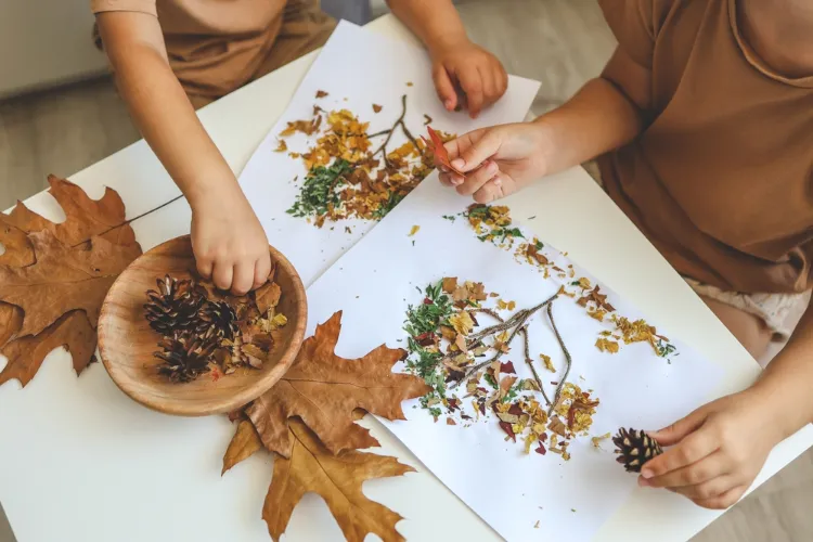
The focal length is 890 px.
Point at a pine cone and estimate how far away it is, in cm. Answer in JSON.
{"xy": [185, 355], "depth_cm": 70.3}
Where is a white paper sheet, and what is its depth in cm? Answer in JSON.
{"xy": [355, 91], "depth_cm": 88.1}
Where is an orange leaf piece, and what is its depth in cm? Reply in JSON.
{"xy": [333, 394], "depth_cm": 73.0}
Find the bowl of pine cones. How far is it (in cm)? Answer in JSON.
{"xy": [197, 333], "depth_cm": 71.8}
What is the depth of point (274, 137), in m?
0.85
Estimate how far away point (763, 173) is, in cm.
82.7
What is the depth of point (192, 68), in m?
1.02
